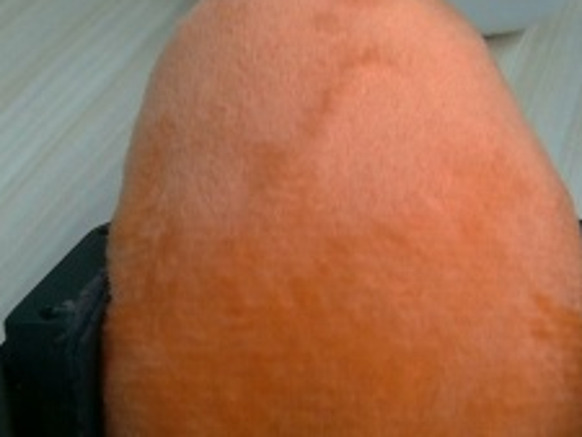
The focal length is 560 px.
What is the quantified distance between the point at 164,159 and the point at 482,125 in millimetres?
41

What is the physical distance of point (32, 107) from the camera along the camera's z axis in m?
0.23

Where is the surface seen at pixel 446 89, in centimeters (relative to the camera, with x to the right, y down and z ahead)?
(2.0, -1.7, 7.1)

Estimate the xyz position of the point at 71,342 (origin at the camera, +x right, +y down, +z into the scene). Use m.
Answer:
(-0.026, 0.015, 0.066)

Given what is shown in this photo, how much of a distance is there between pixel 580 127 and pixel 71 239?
222 mm

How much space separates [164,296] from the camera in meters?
0.07

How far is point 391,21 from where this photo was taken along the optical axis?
74mm

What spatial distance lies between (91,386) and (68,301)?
0.43 inches

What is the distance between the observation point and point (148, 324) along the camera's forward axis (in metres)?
0.07

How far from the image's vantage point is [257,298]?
0.06 metres

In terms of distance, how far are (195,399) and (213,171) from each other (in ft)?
0.09

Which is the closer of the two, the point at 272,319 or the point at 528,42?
the point at 272,319

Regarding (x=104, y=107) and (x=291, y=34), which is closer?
(x=291, y=34)

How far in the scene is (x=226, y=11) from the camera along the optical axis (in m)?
0.08

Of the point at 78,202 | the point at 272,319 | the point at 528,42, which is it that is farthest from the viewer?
the point at 528,42

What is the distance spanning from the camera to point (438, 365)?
0.06m

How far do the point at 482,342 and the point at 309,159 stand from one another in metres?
0.03

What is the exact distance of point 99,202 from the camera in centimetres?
21.1

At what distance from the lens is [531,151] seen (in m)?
0.07

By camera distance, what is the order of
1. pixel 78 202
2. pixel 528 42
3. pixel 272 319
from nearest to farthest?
pixel 272 319 → pixel 78 202 → pixel 528 42

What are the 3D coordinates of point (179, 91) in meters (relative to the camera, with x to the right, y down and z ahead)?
(-0.015, -0.017, 0.075)

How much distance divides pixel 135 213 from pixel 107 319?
0.01 meters
